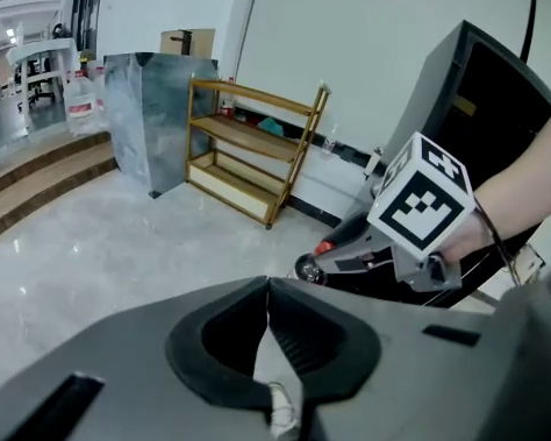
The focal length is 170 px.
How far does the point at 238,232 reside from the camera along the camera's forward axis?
1011 millimetres

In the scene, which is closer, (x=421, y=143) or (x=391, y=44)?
(x=421, y=143)

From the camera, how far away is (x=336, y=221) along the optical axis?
3.972 ft

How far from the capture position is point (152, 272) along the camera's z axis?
70.3cm

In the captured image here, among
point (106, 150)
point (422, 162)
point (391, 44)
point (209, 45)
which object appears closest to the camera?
point (422, 162)

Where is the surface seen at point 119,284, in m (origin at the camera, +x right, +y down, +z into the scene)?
(-0.671, 0.308, 0.606)

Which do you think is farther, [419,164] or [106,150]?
[106,150]

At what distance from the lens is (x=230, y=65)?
2.887ft

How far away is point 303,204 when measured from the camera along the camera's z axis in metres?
1.236

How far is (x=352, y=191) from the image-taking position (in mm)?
1037

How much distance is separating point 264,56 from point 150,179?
109.2cm

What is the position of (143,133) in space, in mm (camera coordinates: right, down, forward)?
(-664, -416, 676)

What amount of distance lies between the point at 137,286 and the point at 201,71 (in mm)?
1158

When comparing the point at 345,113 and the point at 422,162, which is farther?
the point at 345,113

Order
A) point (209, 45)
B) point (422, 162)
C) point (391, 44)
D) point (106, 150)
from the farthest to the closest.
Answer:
point (106, 150), point (209, 45), point (391, 44), point (422, 162)

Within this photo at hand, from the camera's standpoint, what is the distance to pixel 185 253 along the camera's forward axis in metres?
0.824

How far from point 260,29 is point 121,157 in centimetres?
131.5

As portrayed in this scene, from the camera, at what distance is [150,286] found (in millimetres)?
659

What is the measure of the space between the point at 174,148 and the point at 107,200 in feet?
1.856

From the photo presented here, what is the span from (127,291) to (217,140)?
1.125m

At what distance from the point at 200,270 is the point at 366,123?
4.102 ft

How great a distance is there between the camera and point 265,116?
43.80 inches

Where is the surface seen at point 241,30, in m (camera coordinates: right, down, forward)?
(-0.217, -1.232, 0.742)
